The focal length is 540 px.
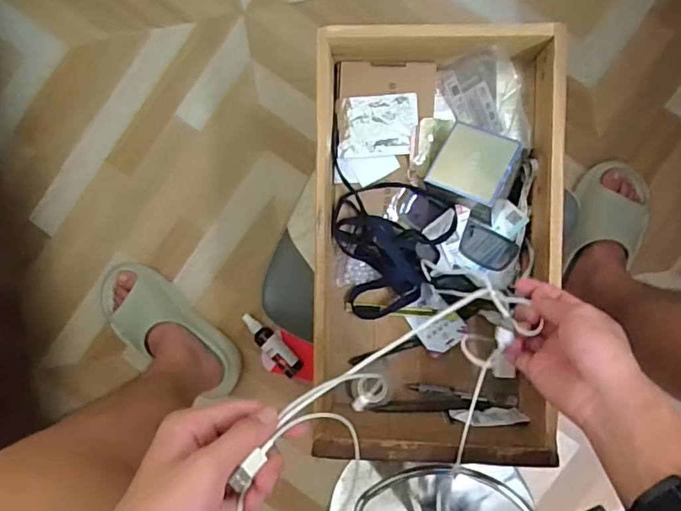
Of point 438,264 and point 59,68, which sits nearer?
point 438,264

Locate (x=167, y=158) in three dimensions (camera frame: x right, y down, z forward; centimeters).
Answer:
(-33.7, -18.9, 104.4)

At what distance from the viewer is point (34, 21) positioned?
1064 millimetres

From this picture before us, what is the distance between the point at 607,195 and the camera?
95.2cm

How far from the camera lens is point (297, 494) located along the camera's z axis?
1030 mm

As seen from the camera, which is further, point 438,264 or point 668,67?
point 668,67

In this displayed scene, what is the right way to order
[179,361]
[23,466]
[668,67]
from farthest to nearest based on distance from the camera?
[668,67]
[179,361]
[23,466]

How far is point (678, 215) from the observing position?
1017mm

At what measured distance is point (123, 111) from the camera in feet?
3.38

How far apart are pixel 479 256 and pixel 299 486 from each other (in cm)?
66.1

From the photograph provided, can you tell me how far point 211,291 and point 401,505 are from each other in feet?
1.80

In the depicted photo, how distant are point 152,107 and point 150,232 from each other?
24.2 cm

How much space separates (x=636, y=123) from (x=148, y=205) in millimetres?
946

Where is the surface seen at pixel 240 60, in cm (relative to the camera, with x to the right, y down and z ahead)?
(-19.2, -37.4, 102.7)

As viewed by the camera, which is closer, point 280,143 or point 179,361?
point 179,361

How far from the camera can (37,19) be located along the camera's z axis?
1.06m

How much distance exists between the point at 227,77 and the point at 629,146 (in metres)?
0.77

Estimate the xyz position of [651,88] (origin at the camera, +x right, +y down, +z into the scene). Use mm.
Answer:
(580, -311, 998)

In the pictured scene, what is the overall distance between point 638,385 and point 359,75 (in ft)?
1.40

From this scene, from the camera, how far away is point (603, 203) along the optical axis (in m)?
0.96

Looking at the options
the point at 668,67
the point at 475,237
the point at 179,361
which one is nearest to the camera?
the point at 475,237

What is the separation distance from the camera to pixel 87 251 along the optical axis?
3.411 ft

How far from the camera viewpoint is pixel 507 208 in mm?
615
